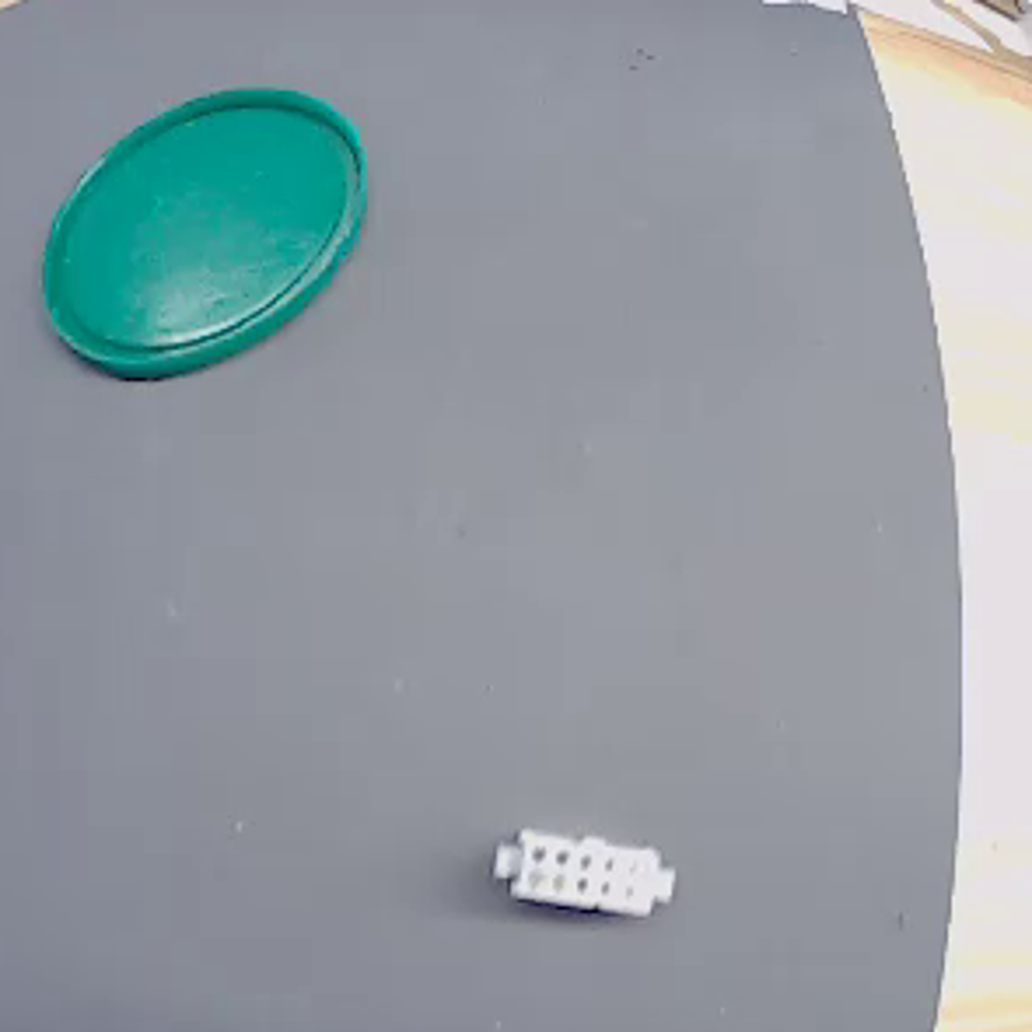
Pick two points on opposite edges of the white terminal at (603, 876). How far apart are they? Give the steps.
True size ≈ 3.1 cm
Endpoints: (493, 863), (674, 885)
Apparent size = √((674 − 493)² + (885 − 863)²) = 182 px
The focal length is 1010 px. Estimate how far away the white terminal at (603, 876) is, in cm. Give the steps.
Distance = focal length × true size ÷ apparent size = 1010 × 3.1 ÷ 182 = 17.2 cm
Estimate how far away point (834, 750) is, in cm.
18.9
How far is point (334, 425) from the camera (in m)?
0.198
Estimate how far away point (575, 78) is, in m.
0.221
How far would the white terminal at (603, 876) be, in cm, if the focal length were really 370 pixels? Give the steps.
Distance = focal length × true size ÷ apparent size = 370 × 3.1 ÷ 182 = 6.3 cm
